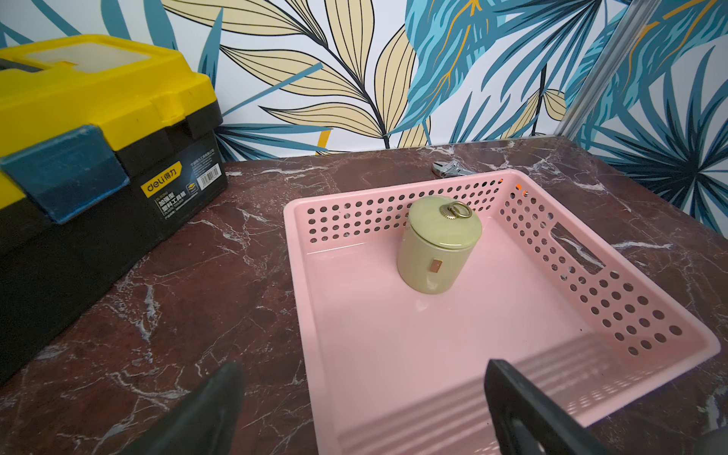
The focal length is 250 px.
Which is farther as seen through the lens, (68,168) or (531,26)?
(531,26)

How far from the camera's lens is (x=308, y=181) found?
453 millimetres

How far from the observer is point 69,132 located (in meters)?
0.210

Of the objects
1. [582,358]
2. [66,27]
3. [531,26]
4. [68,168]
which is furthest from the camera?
[531,26]

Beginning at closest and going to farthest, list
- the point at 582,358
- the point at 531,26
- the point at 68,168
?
the point at 68,168, the point at 582,358, the point at 531,26

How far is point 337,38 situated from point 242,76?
6.62 inches

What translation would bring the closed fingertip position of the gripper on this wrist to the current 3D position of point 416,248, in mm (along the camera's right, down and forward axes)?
(58, -28, 184)

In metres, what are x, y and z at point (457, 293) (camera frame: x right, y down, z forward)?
(0.118, 0.079, 0.320)

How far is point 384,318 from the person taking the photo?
0.290 meters

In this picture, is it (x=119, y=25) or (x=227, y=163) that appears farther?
(x=227, y=163)

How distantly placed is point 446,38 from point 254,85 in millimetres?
364

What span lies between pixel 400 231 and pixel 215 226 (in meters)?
0.265

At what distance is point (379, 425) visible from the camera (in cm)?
22.4

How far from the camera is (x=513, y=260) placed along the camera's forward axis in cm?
36.5

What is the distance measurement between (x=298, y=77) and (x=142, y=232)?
326 millimetres

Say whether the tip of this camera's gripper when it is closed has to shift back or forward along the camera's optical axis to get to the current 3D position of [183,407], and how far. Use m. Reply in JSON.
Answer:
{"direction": "back", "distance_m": 0.026}

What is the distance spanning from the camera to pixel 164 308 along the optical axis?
279 millimetres

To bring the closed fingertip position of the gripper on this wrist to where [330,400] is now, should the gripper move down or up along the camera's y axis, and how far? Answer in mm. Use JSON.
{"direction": "down", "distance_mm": 99}

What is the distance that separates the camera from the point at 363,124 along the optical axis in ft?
1.772

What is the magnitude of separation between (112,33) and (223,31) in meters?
0.139

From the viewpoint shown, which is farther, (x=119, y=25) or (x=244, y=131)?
(x=244, y=131)

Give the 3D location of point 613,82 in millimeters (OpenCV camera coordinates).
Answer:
(607, -326, 618)

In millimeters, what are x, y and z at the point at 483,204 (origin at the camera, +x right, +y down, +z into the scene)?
(188, -32, 399)

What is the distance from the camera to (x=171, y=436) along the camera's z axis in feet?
0.202

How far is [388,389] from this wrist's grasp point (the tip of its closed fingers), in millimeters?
178

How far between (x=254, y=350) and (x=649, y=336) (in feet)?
1.298

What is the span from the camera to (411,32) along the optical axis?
46.0 centimetres
